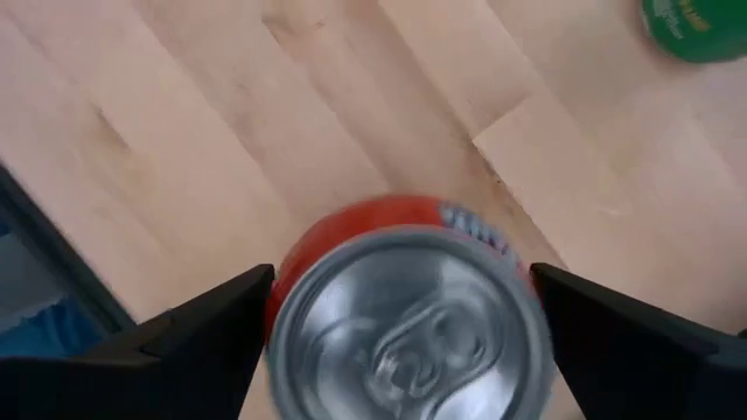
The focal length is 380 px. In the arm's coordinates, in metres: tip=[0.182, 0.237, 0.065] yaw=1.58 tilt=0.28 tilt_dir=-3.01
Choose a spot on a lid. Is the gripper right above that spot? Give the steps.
Lid: pixel (411, 340)
Going straight down, the gripper lands at: (406, 276)
Error right in the image ≈ -0.002 m
Error up in the image ≈ -0.002 m
Image right, in the arm's axes = (cos(yaw), sin(yaw)) = (cos(1.58), sin(1.58)) = (-0.009, 1.000)
Image up, in the arm's axes = (-sin(yaw), cos(yaw)) = (-1.000, -0.009)
Move = error right · image right + error up · image up = -0.002 · (-0.009, 1.000) + (-0.002) · (-1.000, -0.009) = (0.002, -0.002) m
Target = tip + move = (0.182, 0.237) + (0.002, -0.002) = (0.184, 0.235) m
Distance to move = √(0.002² + (-0.002)²) = 0.003 m
Lined up (within 0.02 m)? 0.003 < 0.02, so yes
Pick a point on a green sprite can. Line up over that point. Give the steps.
Green sprite can: pixel (696, 27)
Going straight down, the gripper lands at: (406, 276)
Error right in the image ≈ 0.122 m
Error up in the image ≈ 0.093 m
Image right, in the arm's axes = (cos(yaw), sin(yaw)) = (cos(1.58), sin(1.58)) = (-0.009, 1.000)
Image up, in the arm's axes = (-sin(yaw), cos(yaw)) = (-1.000, -0.009)
Move = error right · image right + error up · image up = 0.122 · (-0.009, 1.000) + 0.093 · (-1.000, -0.009) = (-0.094, 0.121) m
Target = tip + move = (0.182, 0.237) + (-0.094, 0.121) = (0.088, 0.358) m
Distance to move = √((-0.094)² + 0.121²) = 0.153 m
Already lined up (within 0.02 m)? 0.153 ≥ 0.02, so no
